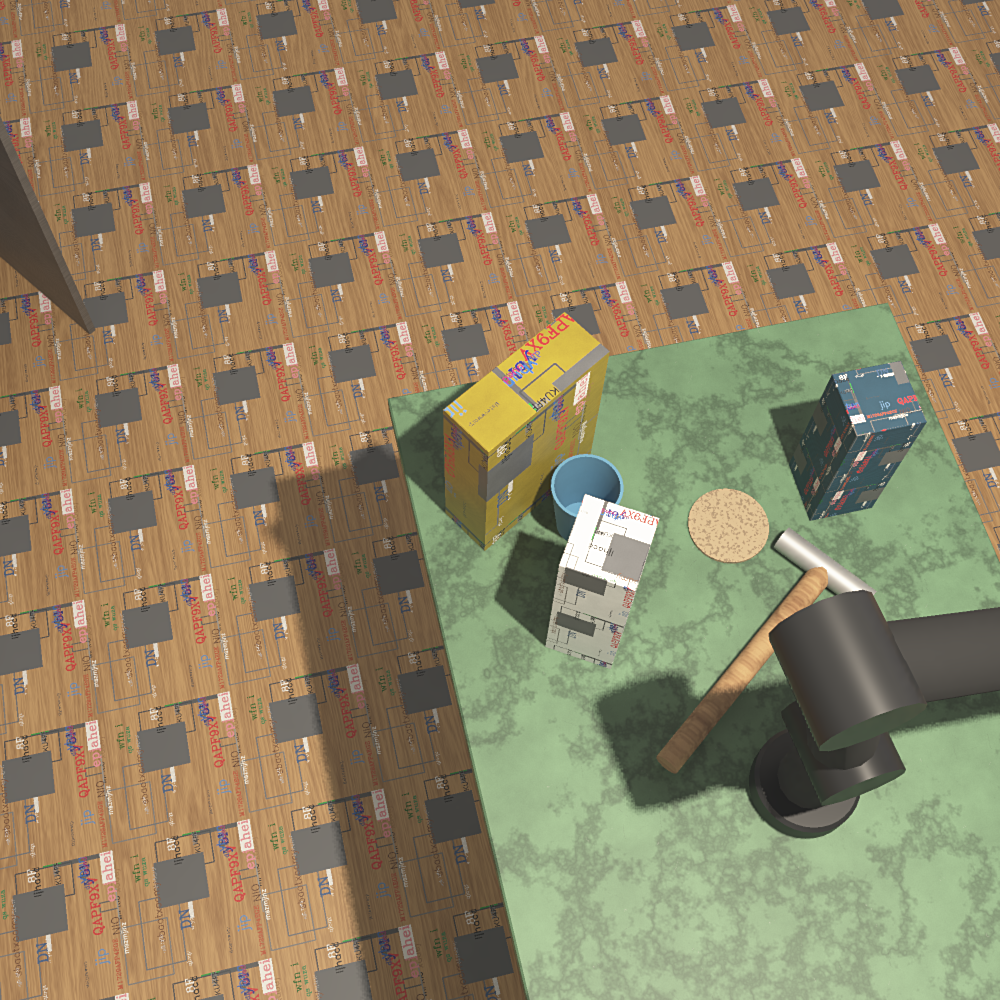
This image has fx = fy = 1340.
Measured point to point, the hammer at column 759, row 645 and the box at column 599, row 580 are 26 centimeters apart.
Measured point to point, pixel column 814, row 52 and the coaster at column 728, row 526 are 172 centimeters apart.
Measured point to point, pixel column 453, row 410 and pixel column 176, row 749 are 111 centimeters apart.
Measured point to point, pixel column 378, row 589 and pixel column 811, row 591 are 102 centimeters apart.
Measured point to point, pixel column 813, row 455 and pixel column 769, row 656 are 21 centimeters apart.
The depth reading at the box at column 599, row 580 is 117 centimeters.
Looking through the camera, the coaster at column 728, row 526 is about 142 centimeters away.
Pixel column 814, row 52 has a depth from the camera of 279 centimeters.
